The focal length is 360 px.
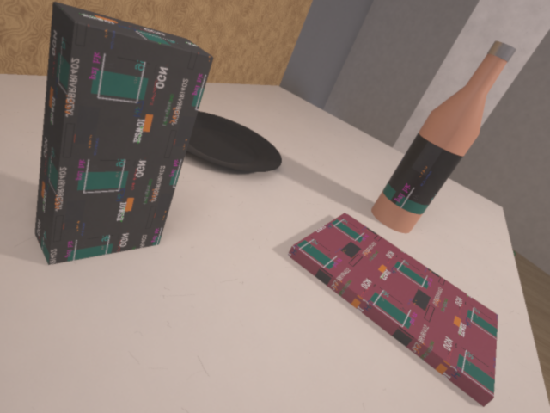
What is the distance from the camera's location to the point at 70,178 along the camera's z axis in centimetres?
24.8

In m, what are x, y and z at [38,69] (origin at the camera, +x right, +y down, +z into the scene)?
(-0.370, -0.214, 0.559)

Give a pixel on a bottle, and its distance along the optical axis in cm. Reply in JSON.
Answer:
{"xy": [439, 146], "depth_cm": 52.5}

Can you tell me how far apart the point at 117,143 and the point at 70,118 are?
36 mm

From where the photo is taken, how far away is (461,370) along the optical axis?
0.34 meters

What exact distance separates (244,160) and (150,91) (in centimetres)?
34.1

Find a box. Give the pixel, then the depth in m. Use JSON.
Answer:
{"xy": [113, 132], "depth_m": 0.248}

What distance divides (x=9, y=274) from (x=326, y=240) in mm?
320

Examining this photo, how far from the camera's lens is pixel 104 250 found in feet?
1.01

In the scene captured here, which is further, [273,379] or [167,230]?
[167,230]

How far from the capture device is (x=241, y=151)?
0.61m

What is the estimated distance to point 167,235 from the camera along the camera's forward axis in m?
0.36

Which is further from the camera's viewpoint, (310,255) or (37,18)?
(37,18)

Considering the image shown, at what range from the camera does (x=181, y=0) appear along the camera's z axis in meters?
0.71

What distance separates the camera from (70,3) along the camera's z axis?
0.55 m

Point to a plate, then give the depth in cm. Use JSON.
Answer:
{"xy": [232, 144], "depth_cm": 62.2}

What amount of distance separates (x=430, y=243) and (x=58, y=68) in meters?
0.57

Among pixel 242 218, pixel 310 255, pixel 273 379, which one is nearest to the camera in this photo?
pixel 273 379

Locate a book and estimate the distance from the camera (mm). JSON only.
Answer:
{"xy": [406, 302], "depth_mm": 402}

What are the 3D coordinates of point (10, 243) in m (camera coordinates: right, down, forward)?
(-0.210, 0.029, 0.284)

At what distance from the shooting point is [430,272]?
1.591 feet
